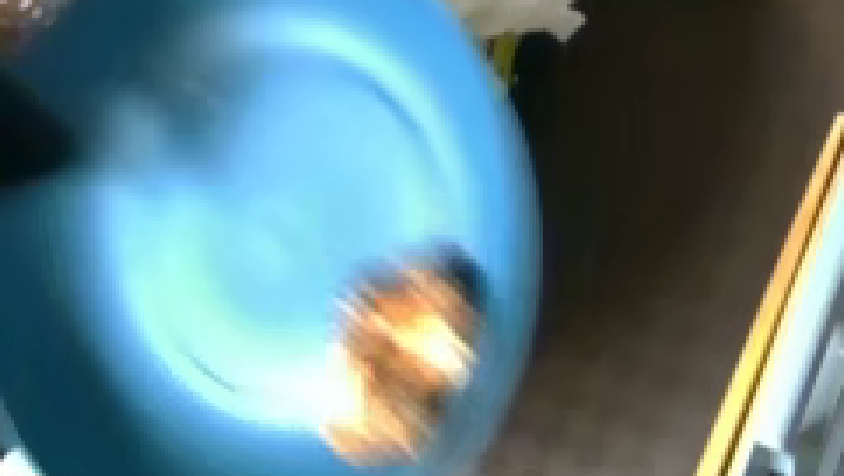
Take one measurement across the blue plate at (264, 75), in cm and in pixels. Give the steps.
Physical span ≈ 18.8 cm
Opposite edges: (39, 466), (467, 38)
Span in pixels = √((467 - 39)² + (466 - 38)²) = 605 px
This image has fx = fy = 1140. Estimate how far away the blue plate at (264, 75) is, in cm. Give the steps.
Depth = focal length × physical span / span in pixels = 1140 × 18.8 / 605 = 35.4 cm
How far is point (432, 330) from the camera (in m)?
0.35
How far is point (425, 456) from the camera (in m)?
0.34
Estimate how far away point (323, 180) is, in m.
0.38
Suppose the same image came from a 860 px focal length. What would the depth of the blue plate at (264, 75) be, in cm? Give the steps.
Depth = focal length × physical span / span in pixels = 860 × 18.8 / 605 = 26.7 cm
